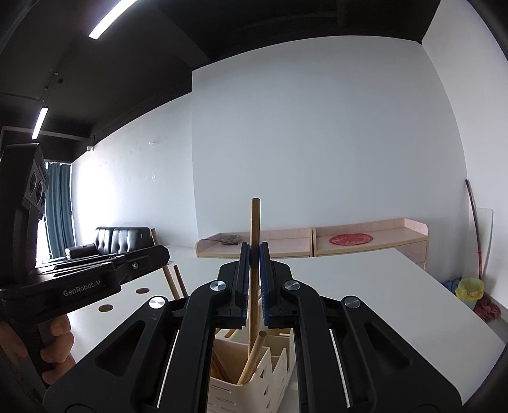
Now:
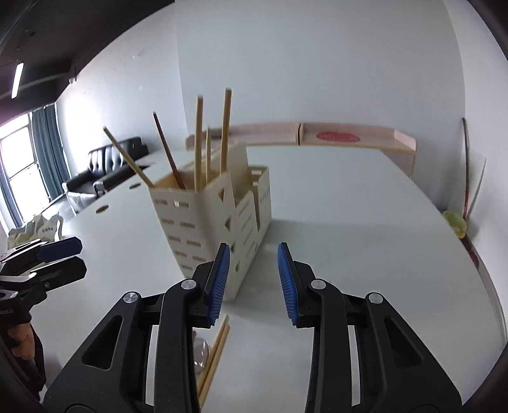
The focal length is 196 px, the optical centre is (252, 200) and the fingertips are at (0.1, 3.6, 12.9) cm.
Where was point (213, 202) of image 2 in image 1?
[256, 385]
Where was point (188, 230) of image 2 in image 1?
[225, 403]
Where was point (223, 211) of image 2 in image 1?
[263, 386]
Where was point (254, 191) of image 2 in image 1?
[287, 349]
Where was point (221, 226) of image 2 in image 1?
[260, 395]
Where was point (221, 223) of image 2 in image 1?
[261, 395]
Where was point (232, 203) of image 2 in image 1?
[270, 371]
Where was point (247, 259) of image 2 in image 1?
[278, 403]
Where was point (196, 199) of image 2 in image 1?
[242, 390]
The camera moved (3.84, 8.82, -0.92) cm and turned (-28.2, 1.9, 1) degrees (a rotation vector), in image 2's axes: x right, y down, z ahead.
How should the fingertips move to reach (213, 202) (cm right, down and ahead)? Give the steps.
Match in image 1: (256, 385)
Lens distortion: too large to triangulate
Depth ≈ 19.3 cm
Right of the camera = (x - centre x) · depth / focal length = (213 - 252) · 19.3 / 196 = -3.8 cm
Down from the camera = (y - centre y) · depth / focal length = (202 - 200) · 19.3 / 196 = 0.2 cm
From the fingertips = (right, down, depth) - fingertips = (-3.8, 0.2, 19.3) - (0.1, 3.6, 12.9) = (-3.9, -3.4, 6.4) cm
Between the fingers? no
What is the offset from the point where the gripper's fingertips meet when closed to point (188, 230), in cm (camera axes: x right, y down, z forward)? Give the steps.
Match in image 1: (225, 403)
Lens distortion: noticeable, but triangulation still works here
Without the rotation = (225, 403) rotated by (28.2, -1.9, -1) degrees = (228, 264)
Disparity in x = 228 - 188 = 40 px
Pixels from centre = 228 - 252 = -24 px
Depth = (focal length · move right - pixels from centre · move ahead) / disparity = (196 · 3.84 - (-24) · (-0.92)) / 40 = (752.64 - 22.08) / 40 = 730.56 / 40 = 18.3 cm
Right of the camera ≈ -6.3 cm
Down from the camera ≈ 3.0 cm
From the fingertips = (right, down, depth) - fingertips = (-6.3, 3.0, 18.3) - (0.1, 3.6, 12.9) = (-6.4, -0.6, 5.4) cm
Between the fingers? no
